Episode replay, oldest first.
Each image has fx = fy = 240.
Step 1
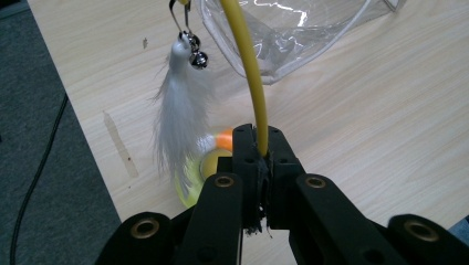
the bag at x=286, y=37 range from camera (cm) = 32.9
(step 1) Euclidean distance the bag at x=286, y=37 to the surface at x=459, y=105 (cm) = 25.3
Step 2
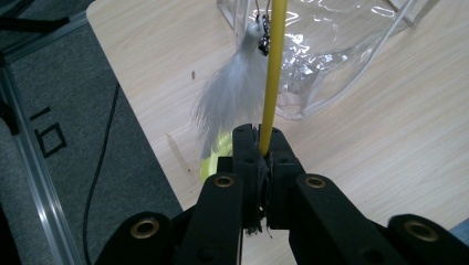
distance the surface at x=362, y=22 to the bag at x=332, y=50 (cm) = 7.2
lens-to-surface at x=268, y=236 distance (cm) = 33.8
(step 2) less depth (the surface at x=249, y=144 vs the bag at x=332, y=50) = surface at x=249, y=144
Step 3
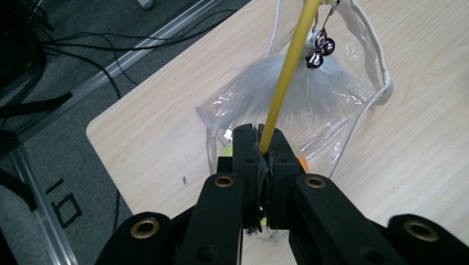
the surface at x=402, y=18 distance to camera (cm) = 46.8
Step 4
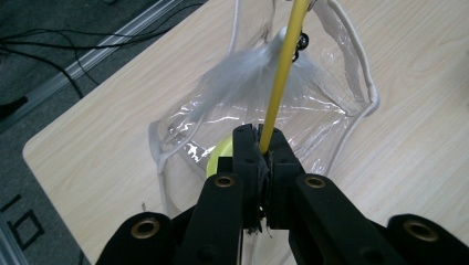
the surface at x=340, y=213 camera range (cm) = 6.0
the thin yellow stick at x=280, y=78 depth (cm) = 8.4
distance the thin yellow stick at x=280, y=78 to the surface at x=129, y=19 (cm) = 134.1
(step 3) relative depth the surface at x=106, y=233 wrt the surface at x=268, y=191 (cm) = 97.2
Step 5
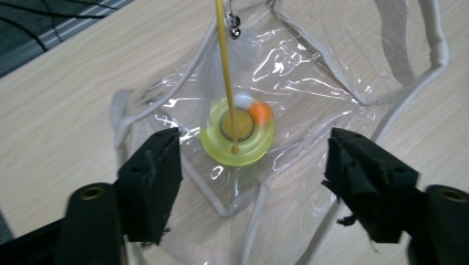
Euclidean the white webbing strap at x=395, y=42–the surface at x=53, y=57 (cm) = 40.9
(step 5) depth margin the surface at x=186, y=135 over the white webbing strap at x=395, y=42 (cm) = 13.6
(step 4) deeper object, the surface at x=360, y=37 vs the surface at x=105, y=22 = surface at x=105, y=22
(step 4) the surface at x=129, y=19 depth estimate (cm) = 118.5
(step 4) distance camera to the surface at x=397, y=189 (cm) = 36.1
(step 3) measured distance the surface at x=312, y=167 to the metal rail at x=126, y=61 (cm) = 118.5
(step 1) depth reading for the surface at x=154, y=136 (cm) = 28.6
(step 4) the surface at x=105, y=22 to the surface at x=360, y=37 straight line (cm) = 122.1
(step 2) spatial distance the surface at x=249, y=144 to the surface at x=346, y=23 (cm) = 38.6
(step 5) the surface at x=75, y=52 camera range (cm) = 33.7
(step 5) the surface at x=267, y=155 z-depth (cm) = 31.5
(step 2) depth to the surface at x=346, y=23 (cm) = 39.3
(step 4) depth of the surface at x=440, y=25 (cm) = 41.9
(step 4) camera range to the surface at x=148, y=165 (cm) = 38.8
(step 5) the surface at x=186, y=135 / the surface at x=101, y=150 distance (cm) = 11.2
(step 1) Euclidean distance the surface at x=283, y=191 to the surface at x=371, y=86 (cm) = 30.3
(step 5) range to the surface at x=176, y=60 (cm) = 33.9
